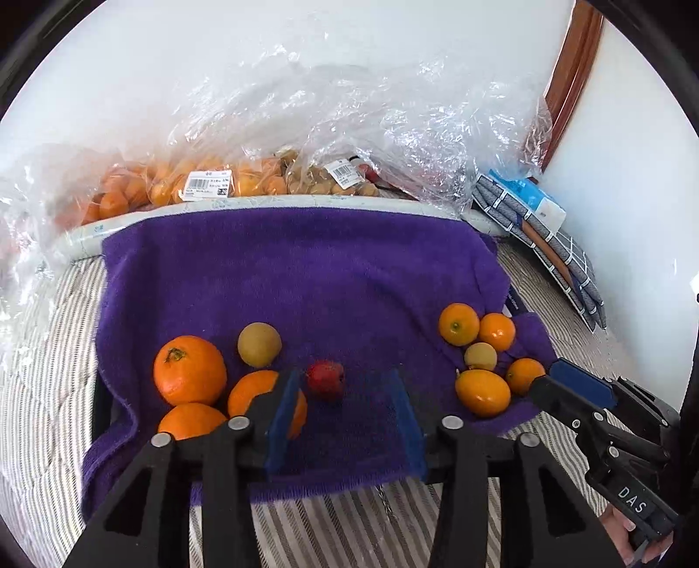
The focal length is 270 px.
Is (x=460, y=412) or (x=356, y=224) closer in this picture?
(x=460, y=412)

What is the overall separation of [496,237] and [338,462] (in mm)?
373

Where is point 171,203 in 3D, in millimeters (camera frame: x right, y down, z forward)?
(-194, -111, 239)

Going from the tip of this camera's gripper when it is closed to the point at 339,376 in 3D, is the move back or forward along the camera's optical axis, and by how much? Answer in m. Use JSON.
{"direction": "forward", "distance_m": 0.023}

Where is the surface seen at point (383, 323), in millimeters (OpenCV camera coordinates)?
(29, 16, 201)

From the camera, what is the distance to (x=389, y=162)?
10.96 inches

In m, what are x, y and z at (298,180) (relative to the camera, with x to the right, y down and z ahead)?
(-0.052, -0.136, 0.275)

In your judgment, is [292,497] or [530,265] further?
[530,265]

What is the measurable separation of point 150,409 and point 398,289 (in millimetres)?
203

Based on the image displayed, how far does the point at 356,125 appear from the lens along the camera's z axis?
0.907 ft

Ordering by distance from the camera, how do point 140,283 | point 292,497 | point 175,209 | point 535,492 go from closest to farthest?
point 535,492 → point 292,497 → point 140,283 → point 175,209

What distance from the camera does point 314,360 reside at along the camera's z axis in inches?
6.77

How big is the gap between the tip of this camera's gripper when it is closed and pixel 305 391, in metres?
0.041

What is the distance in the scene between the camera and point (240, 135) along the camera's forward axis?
258mm

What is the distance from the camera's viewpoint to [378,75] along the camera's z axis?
0.819 ft

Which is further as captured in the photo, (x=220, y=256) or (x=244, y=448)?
(x=220, y=256)

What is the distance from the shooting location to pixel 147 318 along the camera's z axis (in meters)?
0.151

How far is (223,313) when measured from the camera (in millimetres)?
178

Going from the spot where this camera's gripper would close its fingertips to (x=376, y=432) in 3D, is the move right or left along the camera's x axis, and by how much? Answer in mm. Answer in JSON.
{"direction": "right", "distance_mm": 19}

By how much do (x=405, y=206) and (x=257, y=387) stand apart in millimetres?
235

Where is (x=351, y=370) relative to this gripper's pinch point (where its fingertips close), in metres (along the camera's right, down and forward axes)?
(0.004, 0.009, 0.042)

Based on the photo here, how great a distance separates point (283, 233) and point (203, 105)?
0.212 m

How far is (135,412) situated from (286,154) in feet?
0.989

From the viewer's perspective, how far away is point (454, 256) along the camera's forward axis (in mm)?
267

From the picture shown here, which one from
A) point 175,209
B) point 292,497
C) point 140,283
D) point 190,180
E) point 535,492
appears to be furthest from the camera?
point 190,180

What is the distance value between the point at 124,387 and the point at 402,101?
38.9 cm

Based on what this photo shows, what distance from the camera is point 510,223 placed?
31.1cm
